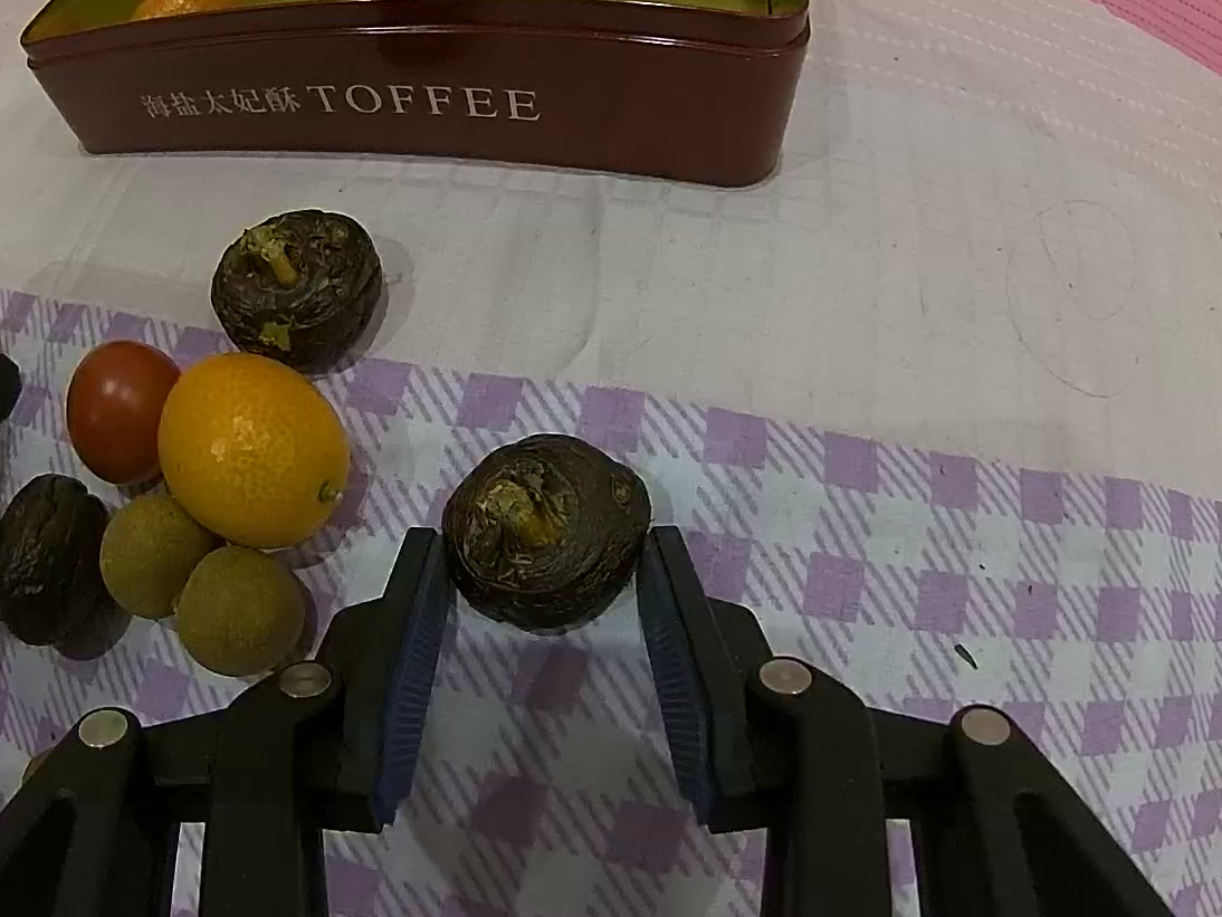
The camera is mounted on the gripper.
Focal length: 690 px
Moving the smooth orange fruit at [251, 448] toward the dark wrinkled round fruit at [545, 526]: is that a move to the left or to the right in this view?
right

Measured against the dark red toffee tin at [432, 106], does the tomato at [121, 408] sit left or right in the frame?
left

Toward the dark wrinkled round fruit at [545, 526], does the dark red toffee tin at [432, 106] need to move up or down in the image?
down

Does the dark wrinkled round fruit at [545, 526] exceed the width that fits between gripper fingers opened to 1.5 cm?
Yes.

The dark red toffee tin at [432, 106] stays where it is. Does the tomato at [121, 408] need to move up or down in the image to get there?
up

